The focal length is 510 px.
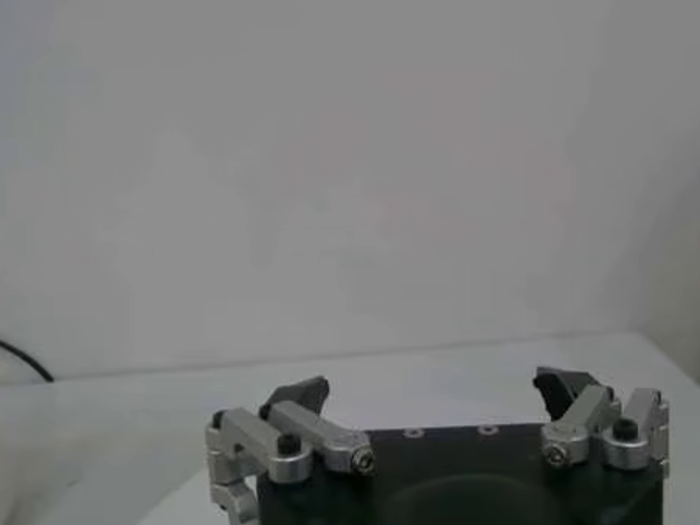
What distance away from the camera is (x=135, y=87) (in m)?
0.559

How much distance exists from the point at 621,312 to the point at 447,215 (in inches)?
9.20

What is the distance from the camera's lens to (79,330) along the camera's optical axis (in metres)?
0.654

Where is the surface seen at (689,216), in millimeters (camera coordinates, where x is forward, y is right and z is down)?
(518, 370, -50)

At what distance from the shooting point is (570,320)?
0.571 metres

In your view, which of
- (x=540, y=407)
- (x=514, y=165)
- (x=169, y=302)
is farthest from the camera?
(x=169, y=302)

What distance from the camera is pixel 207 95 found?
551mm

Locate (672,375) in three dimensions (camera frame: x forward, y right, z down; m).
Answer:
(0.456, 0.309, 0.108)

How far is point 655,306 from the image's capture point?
55.2 cm

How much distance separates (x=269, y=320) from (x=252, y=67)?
0.920ft

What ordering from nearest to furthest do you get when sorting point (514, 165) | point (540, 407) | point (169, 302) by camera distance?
1. point (540, 407)
2. point (514, 165)
3. point (169, 302)

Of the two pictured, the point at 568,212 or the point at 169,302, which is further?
the point at 169,302

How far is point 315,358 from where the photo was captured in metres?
0.628

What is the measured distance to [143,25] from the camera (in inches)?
21.24

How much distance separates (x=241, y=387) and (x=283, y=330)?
3.21 inches

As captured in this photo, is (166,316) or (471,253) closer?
(471,253)

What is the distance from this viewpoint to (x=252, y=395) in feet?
1.828

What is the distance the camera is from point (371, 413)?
47.8 cm

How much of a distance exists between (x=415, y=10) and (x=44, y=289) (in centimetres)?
52.9

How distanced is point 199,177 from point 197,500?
33.9 cm

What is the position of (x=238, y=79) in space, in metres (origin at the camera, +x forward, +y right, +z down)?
(0.542, -0.113, -0.188)

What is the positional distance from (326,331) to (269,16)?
0.344 meters

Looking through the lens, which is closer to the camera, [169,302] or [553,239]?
[553,239]
